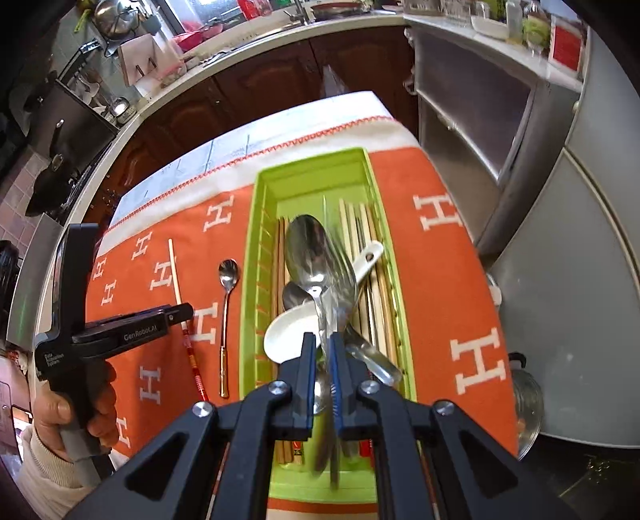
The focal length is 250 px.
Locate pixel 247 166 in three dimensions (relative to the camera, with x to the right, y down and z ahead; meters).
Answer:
(-0.110, -0.163, 0.329)

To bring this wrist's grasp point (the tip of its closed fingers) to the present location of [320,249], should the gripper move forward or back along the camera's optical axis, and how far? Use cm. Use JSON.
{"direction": "forward", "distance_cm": 6.3}

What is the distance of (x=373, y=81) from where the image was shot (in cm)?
70.9

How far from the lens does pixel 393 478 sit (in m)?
0.042

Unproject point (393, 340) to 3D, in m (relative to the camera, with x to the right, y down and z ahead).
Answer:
(0.055, 0.050, 0.179)

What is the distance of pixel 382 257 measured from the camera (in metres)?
0.204

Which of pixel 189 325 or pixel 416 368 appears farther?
pixel 189 325

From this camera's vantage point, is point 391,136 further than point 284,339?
Yes

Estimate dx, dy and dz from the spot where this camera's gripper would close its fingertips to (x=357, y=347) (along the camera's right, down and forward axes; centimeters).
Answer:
(2.2, 0.9, 2.2)

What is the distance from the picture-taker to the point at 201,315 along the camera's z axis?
243 mm

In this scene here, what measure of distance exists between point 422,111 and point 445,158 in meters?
0.237

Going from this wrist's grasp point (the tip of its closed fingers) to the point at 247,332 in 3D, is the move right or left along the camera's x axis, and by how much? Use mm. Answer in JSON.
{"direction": "left", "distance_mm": 56}

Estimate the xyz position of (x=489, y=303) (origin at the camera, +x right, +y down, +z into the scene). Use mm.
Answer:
(145, 24, 175)

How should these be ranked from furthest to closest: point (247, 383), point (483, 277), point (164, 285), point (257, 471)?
point (164, 285) → point (483, 277) → point (247, 383) → point (257, 471)

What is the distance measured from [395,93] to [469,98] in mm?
429

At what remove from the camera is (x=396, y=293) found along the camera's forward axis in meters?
0.156

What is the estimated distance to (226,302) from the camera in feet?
0.782

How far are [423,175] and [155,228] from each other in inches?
15.99

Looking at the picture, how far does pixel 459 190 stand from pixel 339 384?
2.898ft

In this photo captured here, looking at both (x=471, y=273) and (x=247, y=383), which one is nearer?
(x=247, y=383)

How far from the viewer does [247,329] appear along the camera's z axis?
0.174 metres

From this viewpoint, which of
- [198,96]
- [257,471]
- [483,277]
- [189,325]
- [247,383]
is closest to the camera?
[257,471]

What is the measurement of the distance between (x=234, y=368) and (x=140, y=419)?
0.587ft

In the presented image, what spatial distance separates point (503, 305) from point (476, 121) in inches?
21.69

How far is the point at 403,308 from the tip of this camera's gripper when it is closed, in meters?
0.056

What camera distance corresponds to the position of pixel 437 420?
0.062 meters

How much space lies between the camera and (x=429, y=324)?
0.183m
